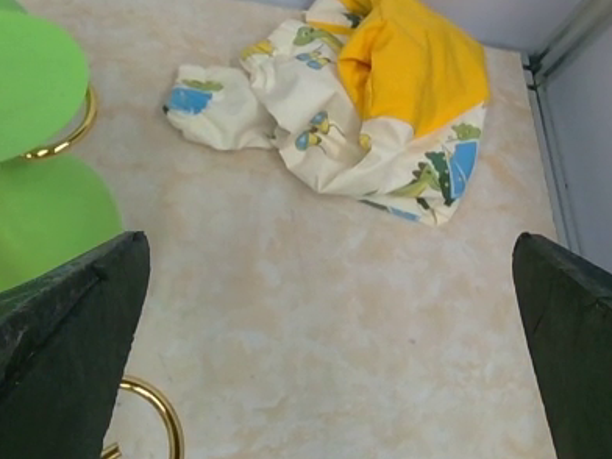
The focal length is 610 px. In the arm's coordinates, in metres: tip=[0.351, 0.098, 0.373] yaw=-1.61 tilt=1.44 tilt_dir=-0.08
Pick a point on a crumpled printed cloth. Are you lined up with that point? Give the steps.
Crumpled printed cloth: pixel (362, 91)
Spot straight below the gripper: (194, 437)
Gap right in the image: about 0.102 m
Gap up in the image: about 0.271 m
Image right, in the arm's axes = (cos(yaw), sin(yaw)) = (cos(-1.61), sin(-1.61)) = (-0.039, -0.999)
Image up, in the arm's axes = (-sin(yaw), cos(yaw)) = (0.999, -0.039)
Move = gap right * image right + gap up * image up = 0.102 * (-0.039, -0.999) + 0.271 * (0.999, -0.039) = (0.267, -0.112) m
Goal = tip + move = (0.351, 0.098) + (0.267, -0.112) = (0.618, -0.014) m
Distance to move = sqrt(0.267^2 + (-0.112)^2) = 0.290 m
Lined up (within 0.02 m)? 0.290 >= 0.02, so no
